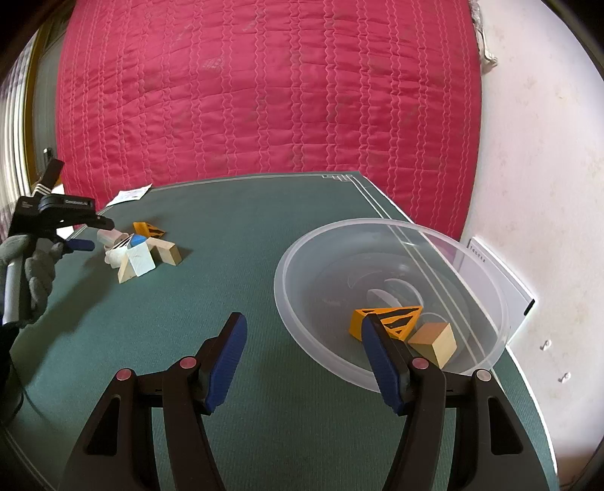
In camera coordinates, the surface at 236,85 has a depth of 51 cm.
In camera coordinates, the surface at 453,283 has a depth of 23 cm.
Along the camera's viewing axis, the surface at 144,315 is 20 cm out.
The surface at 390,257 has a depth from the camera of 28 cm.
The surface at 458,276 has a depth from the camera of 24 cm.
